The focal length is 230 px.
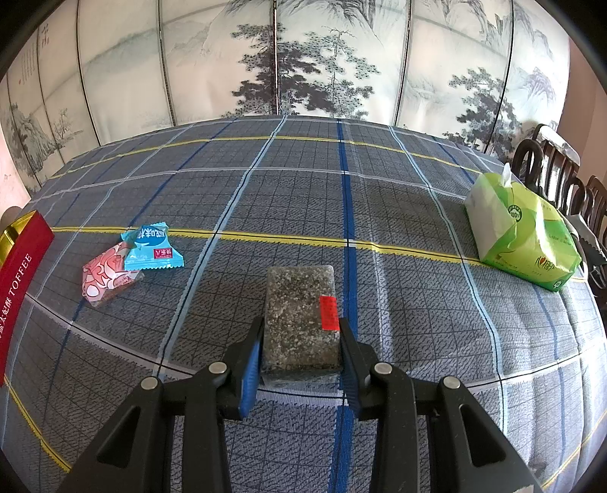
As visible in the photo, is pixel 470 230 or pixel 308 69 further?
pixel 308 69

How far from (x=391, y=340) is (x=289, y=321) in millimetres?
63

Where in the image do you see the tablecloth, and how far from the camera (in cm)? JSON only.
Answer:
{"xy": [417, 303], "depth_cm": 13.7}

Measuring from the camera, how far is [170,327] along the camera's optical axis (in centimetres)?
12.4

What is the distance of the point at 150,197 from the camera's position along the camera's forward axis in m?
0.217

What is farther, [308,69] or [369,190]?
[308,69]

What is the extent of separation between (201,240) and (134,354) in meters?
0.101

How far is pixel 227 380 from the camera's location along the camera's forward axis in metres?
0.071

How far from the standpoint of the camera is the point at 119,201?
21.8 centimetres

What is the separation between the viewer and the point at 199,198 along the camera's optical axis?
210 millimetres

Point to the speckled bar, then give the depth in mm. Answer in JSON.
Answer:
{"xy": [300, 315], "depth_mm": 104}

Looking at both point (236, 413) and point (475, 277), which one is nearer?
point (236, 413)

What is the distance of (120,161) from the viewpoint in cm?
31.2

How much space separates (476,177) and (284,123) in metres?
0.343

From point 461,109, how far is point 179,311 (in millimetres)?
1159

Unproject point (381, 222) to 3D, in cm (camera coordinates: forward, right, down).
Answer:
(18.8, 7.0, -3.4)

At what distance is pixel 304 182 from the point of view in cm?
22.7

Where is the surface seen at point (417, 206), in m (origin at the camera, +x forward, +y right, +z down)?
(0.206, 0.118, -0.055)

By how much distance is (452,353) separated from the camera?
112mm
